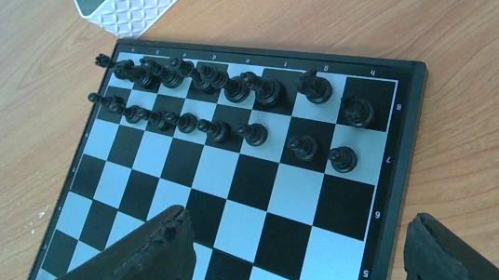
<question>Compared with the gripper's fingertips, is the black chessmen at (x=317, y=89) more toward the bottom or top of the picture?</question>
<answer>top</answer>
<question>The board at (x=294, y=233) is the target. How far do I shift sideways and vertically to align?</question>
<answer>left 0.4 centimeters, then down 9.8 centimeters</answer>
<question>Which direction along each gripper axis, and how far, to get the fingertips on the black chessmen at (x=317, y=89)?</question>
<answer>right 0.9 centimeters, then down 2.5 centimeters, then forward 13.3 centimeters</answer>
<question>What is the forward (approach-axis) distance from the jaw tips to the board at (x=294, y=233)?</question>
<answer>roughly 8.6 centimeters</answer>
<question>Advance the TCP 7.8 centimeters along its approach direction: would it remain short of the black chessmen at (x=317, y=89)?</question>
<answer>yes</answer>
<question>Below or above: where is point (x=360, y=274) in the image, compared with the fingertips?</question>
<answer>below</answer>
